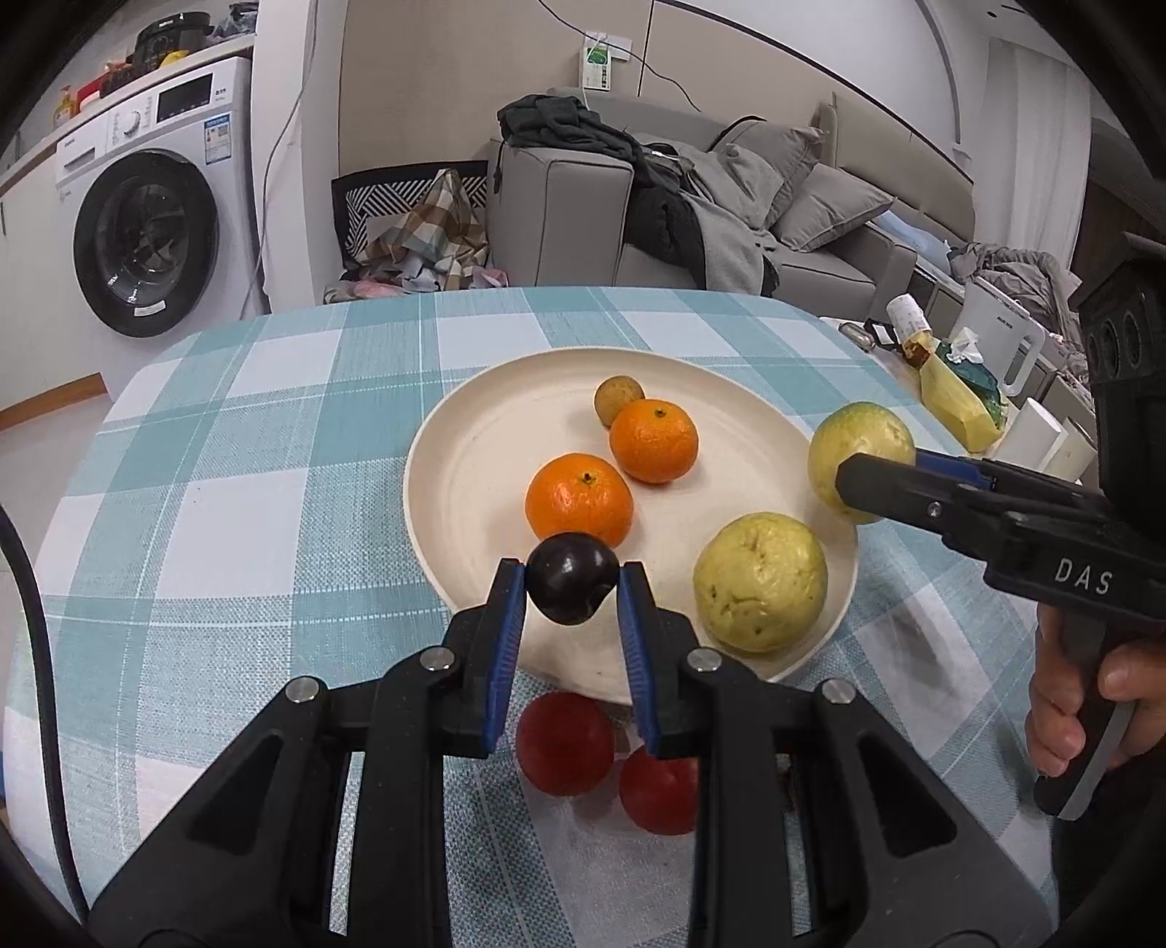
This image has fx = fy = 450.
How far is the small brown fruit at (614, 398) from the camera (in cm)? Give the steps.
True size: about 2.5 cm
Endpoints: (597, 413), (635, 380)
Apparent size = sqrt((635 - 597)^2 + (413 - 380)^2) = 50 px
Depth = focal length * true size / apparent size = 450 * 2.5 / 50 = 22.5 cm
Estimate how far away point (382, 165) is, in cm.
109.0
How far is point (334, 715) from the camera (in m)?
0.064
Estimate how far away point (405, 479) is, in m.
0.160
